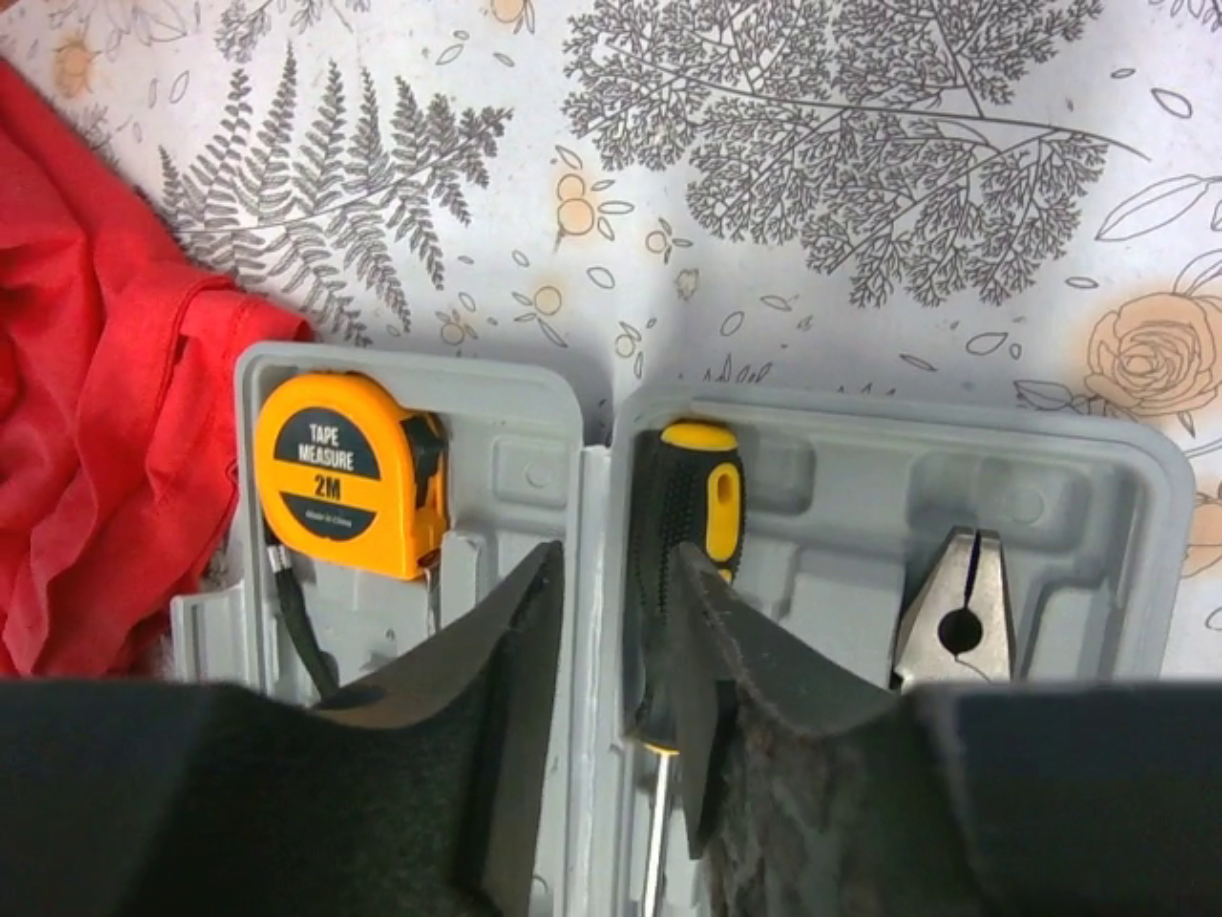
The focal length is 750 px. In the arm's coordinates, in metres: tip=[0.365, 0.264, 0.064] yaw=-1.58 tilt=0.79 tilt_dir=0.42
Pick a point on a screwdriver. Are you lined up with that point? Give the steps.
Screwdriver: pixel (673, 516)
Where the gripper would land, going straight down: (667, 524)
Error right in the image ≈ 0.002 m
Error up in the image ≈ 0.002 m
Image right, in the arm's axes = (cos(yaw), sin(yaw)) = (cos(-1.58), sin(-1.58)) = (-0.009, -1.000)
Image up, in the arm's axes = (-sin(yaw), cos(yaw)) = (1.000, -0.009)
Move = error right · image right + error up · image up = 0.002 · (-0.009, -1.000) + 0.002 · (1.000, -0.009) = (0.002, -0.002) m
Goal = tip + move = (0.365, 0.264) + (0.002, -0.002) = (0.367, 0.262) m
Length of the move = √(0.002² + (-0.002)²) = 0.003 m
Lined up (within 0.02 m)? 0.003 < 0.02, so yes
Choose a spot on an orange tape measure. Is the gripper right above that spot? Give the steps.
Orange tape measure: pixel (344, 474)
Where the gripper would land, going straight down: (667, 524)
Error right in the image ≈ -0.099 m
Error up in the image ≈ 0.005 m
Image right, in the arm's axes = (cos(yaw), sin(yaw)) = (cos(-1.58), sin(-1.58)) = (-0.009, -1.000)
Image up, in the arm's axes = (-sin(yaw), cos(yaw)) = (1.000, -0.009)
Move = error right · image right + error up · image up = -0.099 · (-0.009, -1.000) + 0.005 · (1.000, -0.009) = (0.006, 0.099) m
Goal = tip + move = (0.365, 0.264) + (0.006, 0.099) = (0.371, 0.363) m
Length of the move = √(0.006² + 0.099²) = 0.099 m
Lined up (within 0.02 m)? 0.099 ≥ 0.02, so no
